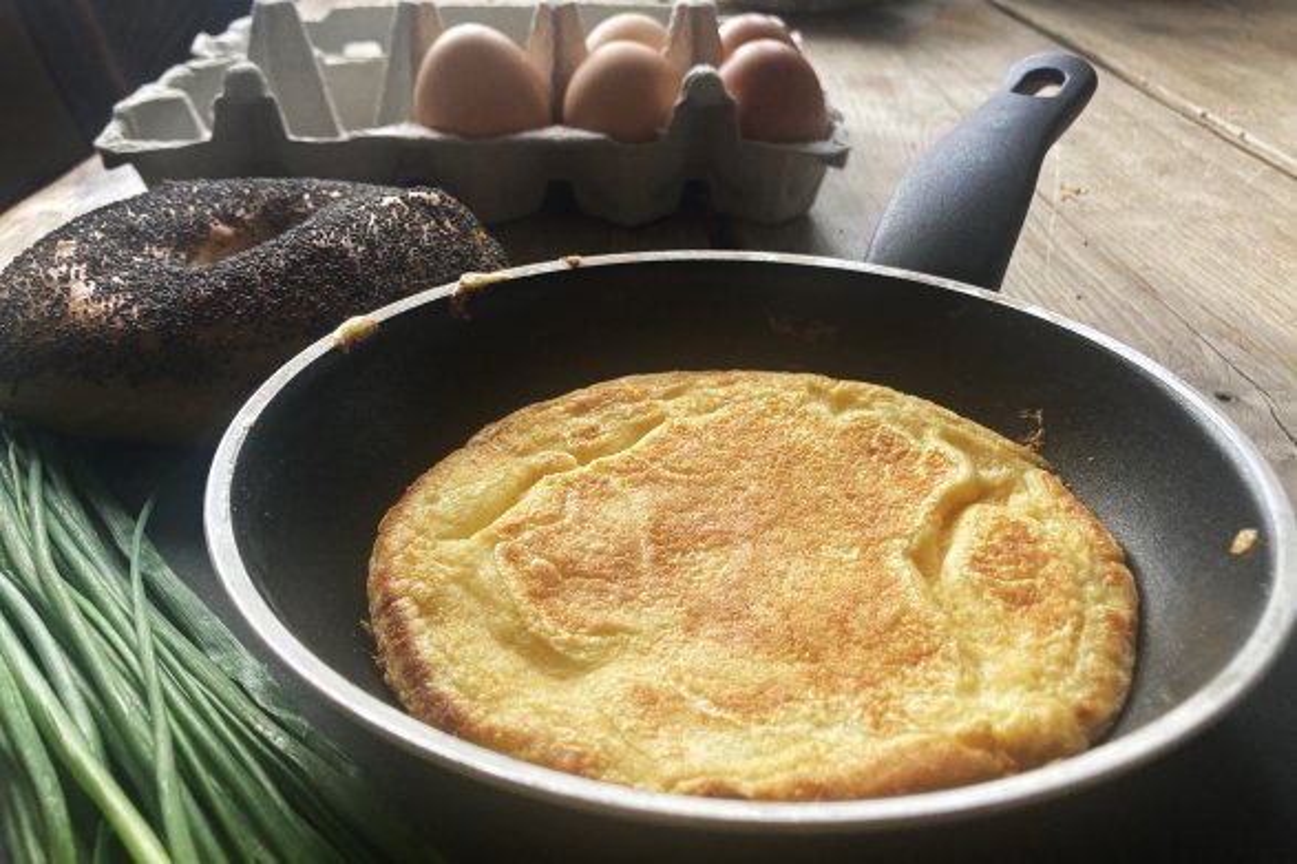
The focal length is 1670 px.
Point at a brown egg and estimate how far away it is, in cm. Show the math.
Location: (480, 85)
Opposite edges: (420, 71), (549, 102)
Apparent size = √((549 - 420)² + (102 - 71)²) = 133 px
Physical size ≈ 4.5 cm
Depth = focal length · physical size / apparent size = 1670 · 4.5 / 133 = 56.5 cm
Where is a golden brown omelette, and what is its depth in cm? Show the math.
Location: (754, 591)
Opposite edges: (370, 571), (1132, 617)
Apparent size = √((1132 - 370)² + (617 - 571)²) = 763 px
Physical size ≈ 16.2 cm
Depth = focal length · physical size / apparent size = 1670 · 16.2 / 763 = 35.5 cm
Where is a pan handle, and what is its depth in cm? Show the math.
Location: (982, 177)
Opposite edges: (911, 268), (1077, 58)
Apparent size = √((1077 - 911)² + (268 - 58)²) = 268 px
Physical size ≈ 7.0 cm
Depth = focal length · physical size / apparent size = 1670 · 7.0 / 268 = 43.6 cm
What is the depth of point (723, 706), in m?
0.328
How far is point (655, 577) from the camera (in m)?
0.356
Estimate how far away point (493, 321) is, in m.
0.418
